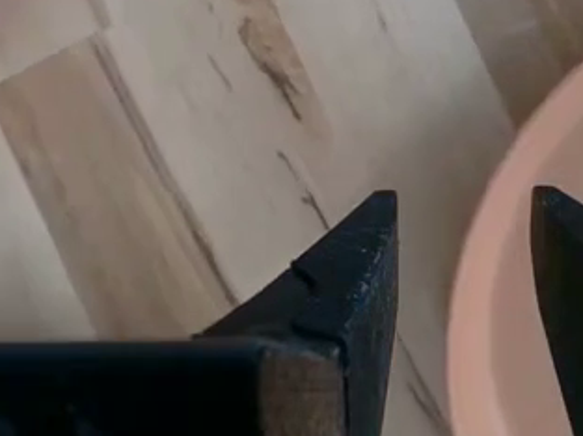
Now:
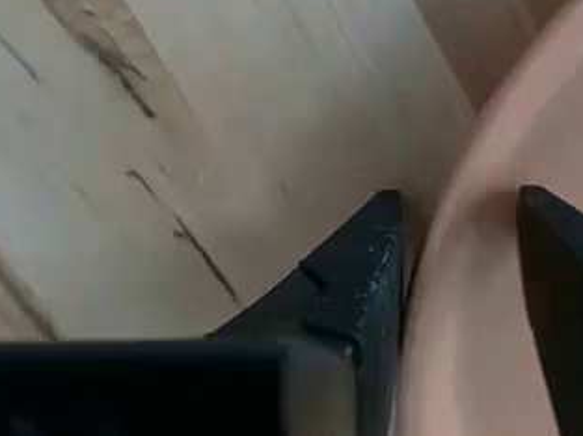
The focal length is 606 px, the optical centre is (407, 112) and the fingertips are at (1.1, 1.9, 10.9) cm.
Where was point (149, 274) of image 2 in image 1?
[282, 227]
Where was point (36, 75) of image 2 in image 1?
[230, 86]
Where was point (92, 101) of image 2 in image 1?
[262, 105]
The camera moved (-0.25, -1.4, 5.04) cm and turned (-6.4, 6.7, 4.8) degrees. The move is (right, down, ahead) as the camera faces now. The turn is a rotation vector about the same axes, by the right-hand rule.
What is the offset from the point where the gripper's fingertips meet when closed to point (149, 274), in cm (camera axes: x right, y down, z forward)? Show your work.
Same point in image 1: (282, 227)
Lens distortion: small
Without the rotation = (282, 227) rotated by (6.4, -6.7, -4.8) degrees = (216, 174)
Parallax in y = 174 - 274 = -100 px
Pixels from centre = 174 - 112 = 62 px
Depth = (focal length × move down - pixels from centre × move ahead) / parallax = (606 × (-1.4) - 62 × 5.04) / (-100) = (-848.4 - 312.48) / (-100) = -1160.88 / (-100) = 11.6 cm
Right of the camera = (x - centre x) × depth / focal length = (149 - 407) × 11.6 / 606 = -4.9 cm
Down from the camera = (y - centre y) × depth / focal length = (274 - 112) × 11.6 / 606 = 3.1 cm
From the fingertips = (right, down, depth) - fingertips = (-4.9, 3.1, 11.6) - (1.1, 1.9, 10.9) = (-6.0, 1.2, 0.7) cm
Is that point where the fingertips would close? no
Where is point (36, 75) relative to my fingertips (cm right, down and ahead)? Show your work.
Same point in image 1: (230, 86)
Lens distortion: small
Without the rotation = (230, 86) rotated by (6.4, -6.7, -4.8) degrees = (143, 34)
Parallax in x = 143 - 36 = 107 px
Pixels from centre = 143 - 407 = -264 px
Depth = (focal length × move right - pixels from centre × move ahead) / parallax = (606 × (-0.25) - (-264) × 5.04) / 107 = (-151.5 - (-1330.56)) / 107 = 1179.06 / 107 = 11.0 cm
Right of the camera = (x - centre x) × depth / focal length = (36 - 407) × 11.0 / 606 = -6.7 cm
Down from the camera = (y - centre y) × depth / focal length = (75 - 112) × 11.0 / 606 = -0.7 cm
From the fingertips = (right, down, depth) - fingertips = (-6.7, -0.7, 11.0) - (1.1, 1.9, 10.9) = (-7.8, -2.6, 0.1) cm
Is that point where the fingertips would close? no
